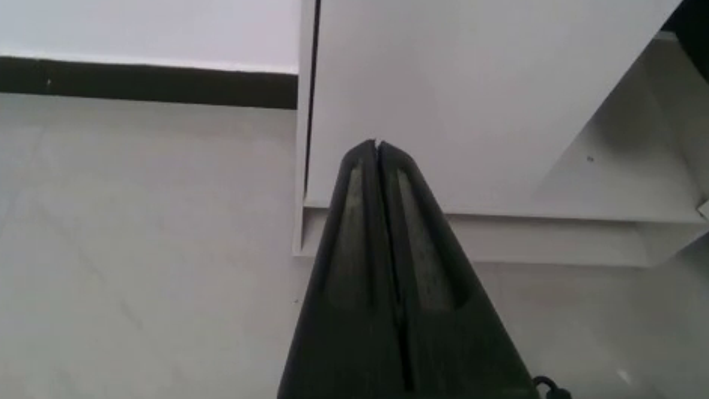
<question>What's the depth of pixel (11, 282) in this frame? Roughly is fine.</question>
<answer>51 cm.</answer>
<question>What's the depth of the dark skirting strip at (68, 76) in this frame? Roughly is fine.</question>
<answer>61 cm.</answer>
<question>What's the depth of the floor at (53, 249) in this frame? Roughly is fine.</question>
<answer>54 cm.</answer>
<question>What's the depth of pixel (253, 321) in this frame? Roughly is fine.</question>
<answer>53 cm.</answer>
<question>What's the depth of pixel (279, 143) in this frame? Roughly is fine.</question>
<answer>65 cm.</answer>
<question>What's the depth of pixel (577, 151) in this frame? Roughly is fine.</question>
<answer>54 cm.</answer>
